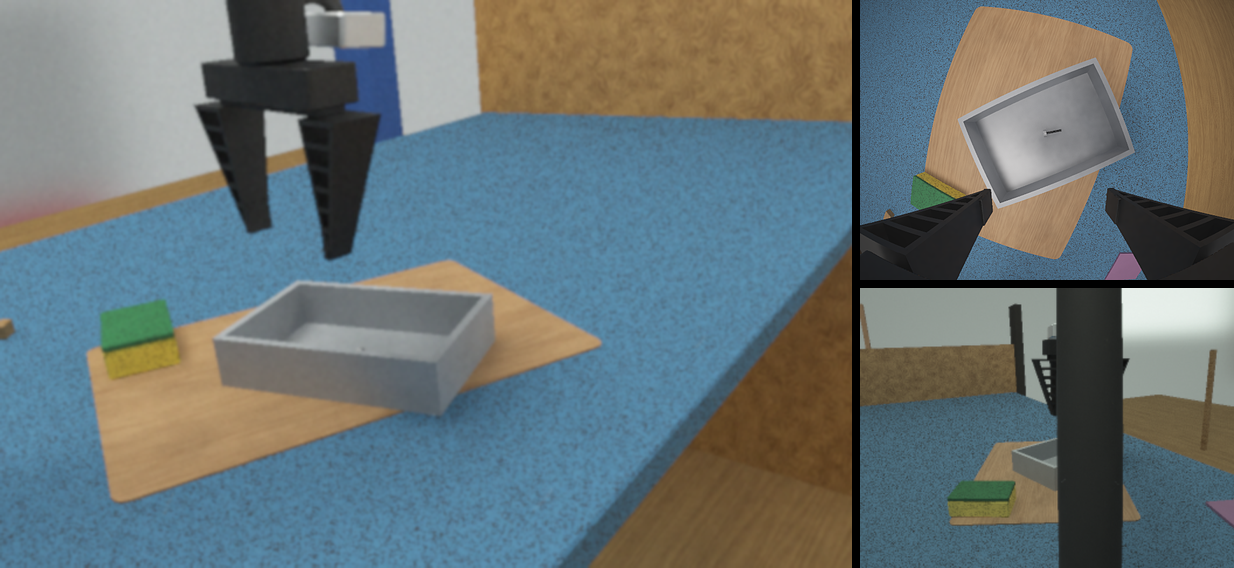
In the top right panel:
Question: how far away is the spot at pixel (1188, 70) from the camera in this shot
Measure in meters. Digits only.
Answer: 0.999

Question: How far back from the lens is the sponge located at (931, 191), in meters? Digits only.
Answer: 0.229

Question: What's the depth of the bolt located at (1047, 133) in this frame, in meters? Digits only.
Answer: 0.242

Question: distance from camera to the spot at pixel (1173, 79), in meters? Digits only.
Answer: 0.243

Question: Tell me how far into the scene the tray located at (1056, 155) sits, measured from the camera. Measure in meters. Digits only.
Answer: 0.250

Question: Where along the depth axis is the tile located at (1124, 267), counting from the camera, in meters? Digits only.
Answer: 0.266

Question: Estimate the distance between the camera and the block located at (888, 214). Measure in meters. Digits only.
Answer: 0.257

